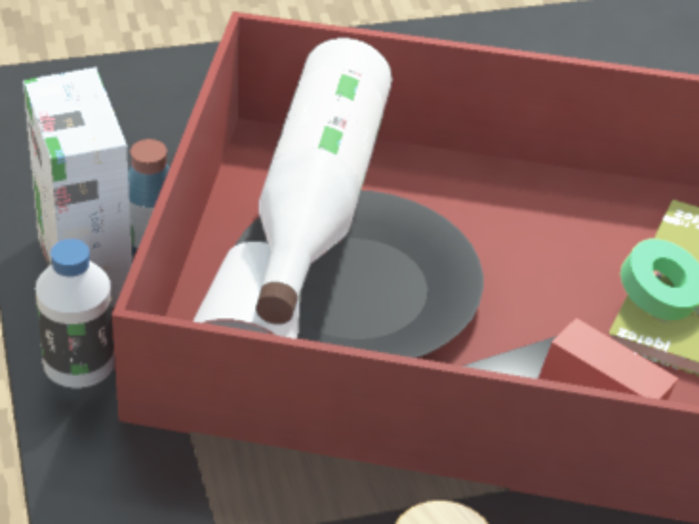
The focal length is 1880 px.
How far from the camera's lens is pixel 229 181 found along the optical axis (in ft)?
5.620

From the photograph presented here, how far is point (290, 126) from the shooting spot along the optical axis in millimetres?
1552

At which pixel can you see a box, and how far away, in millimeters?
[80,170], 1479 millimeters

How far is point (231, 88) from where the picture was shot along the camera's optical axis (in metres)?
1.720

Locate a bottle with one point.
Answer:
(319,166)

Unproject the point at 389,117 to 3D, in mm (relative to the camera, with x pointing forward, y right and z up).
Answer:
(1746, 37, 133)

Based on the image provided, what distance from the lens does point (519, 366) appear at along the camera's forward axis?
154.8 cm

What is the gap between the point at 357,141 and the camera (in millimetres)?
1543

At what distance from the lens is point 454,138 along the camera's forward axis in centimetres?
174.8

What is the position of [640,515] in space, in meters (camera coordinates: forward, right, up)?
(1.454, 0.223, -0.194)

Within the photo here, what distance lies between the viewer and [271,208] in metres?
1.489

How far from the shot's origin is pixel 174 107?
1793 millimetres
